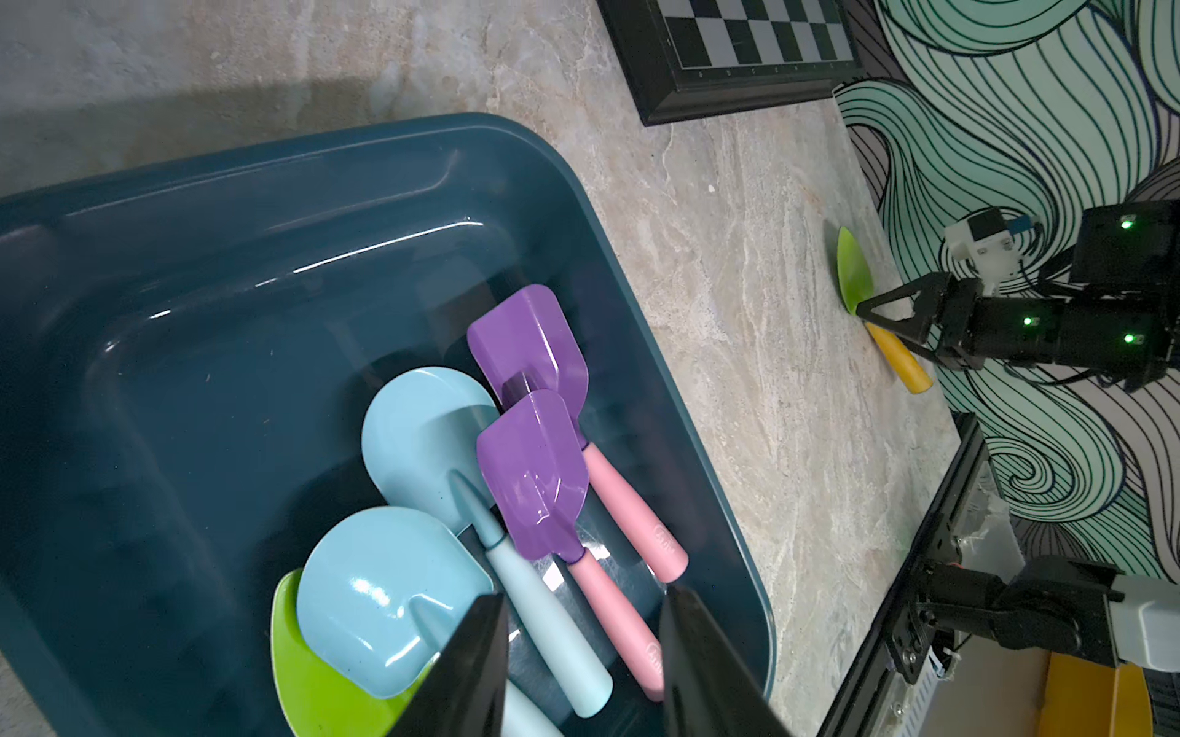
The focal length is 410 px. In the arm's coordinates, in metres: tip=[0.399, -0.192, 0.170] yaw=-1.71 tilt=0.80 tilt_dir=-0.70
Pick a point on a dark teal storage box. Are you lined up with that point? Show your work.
Dark teal storage box: pixel (255, 255)
Spot straight below the gripper: (452, 519)
Error right in the picture ~ -0.097 m
Error up in the picture ~ 0.119 m
Picture right, in the arm's axes = (cos(yaw), sin(yaw)) = (cos(-1.71), sin(-1.71)) = (-0.139, -0.990)
Picture up, in the arm's axes = (-sin(yaw), cos(yaw)) = (0.990, -0.139)
Move = error right * picture right + error up * picture up = -0.097 * (-0.139, -0.990) + 0.119 * (0.990, -0.139) = (0.131, 0.079) m
New position = tip + move = (0.399, -0.192) + (0.131, 0.079) = (0.530, -0.113) m
Length of the move = sqrt(0.131**2 + 0.079**2) = 0.153 m
Lined up (within 0.02 m)? 0.153 >= 0.02, so no
